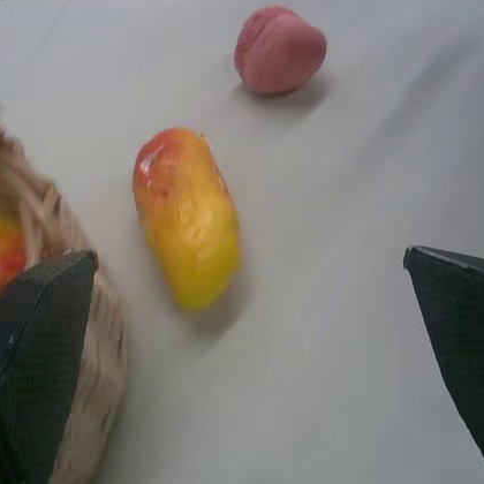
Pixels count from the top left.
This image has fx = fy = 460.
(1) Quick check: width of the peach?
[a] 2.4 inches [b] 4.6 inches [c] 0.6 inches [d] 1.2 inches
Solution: a
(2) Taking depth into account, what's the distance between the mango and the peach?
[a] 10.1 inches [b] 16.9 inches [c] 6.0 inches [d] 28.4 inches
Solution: c
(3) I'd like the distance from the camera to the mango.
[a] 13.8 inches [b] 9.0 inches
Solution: b
